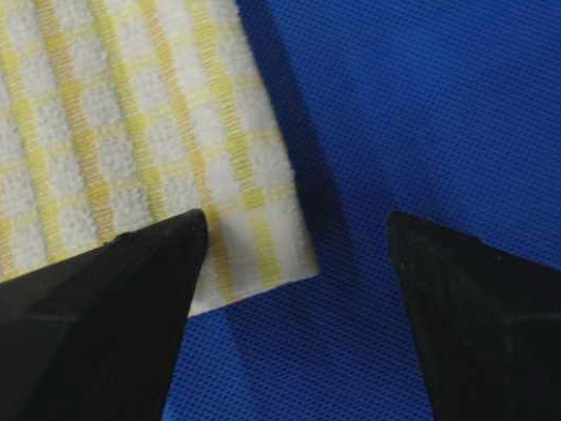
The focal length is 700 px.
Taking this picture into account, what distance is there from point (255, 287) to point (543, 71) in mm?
89

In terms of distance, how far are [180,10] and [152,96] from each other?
0.02m

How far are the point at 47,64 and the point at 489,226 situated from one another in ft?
0.37

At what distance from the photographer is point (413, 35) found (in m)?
0.17

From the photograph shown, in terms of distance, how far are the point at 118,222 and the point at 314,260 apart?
4.6 centimetres

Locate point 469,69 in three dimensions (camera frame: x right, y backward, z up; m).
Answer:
(0.047, -0.173, 0.035)

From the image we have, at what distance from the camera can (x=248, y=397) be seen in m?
0.17

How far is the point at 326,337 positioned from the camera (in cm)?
16.7

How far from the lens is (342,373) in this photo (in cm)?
16.6

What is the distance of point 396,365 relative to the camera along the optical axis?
0.541ft

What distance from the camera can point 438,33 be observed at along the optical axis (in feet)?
0.57

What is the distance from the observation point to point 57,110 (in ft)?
0.54

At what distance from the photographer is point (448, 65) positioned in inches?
6.83

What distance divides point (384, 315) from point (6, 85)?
0.10m

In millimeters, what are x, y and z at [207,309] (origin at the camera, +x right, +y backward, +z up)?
(-18, -169, -24)

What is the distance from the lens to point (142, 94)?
0.17 metres

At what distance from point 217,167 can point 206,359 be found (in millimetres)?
47

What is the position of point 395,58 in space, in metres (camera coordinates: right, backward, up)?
(0.029, -0.175, 0.038)
